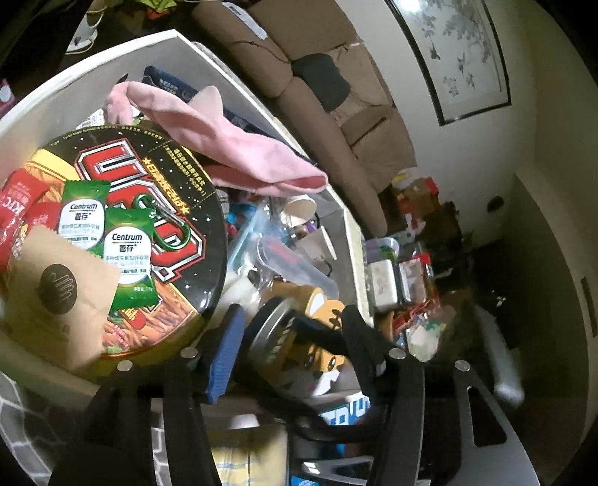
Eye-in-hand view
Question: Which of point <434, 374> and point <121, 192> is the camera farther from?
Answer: Point <121, 192>.

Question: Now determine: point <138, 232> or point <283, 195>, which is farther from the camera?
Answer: Point <283, 195>.

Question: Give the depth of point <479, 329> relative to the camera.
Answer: 9.7cm.

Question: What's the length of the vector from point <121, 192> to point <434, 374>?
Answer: 17.8cm.

